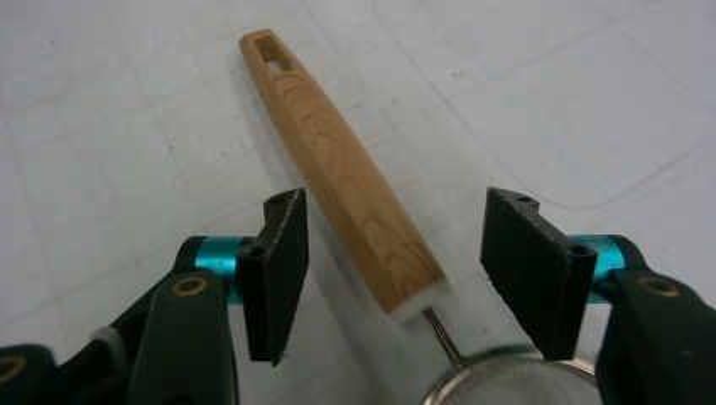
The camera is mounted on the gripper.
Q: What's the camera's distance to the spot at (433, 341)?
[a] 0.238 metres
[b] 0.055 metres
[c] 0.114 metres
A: c
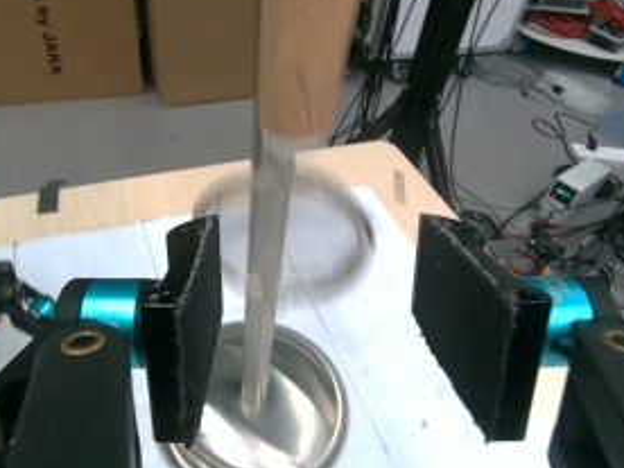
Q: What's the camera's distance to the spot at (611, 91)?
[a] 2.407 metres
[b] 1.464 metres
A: a
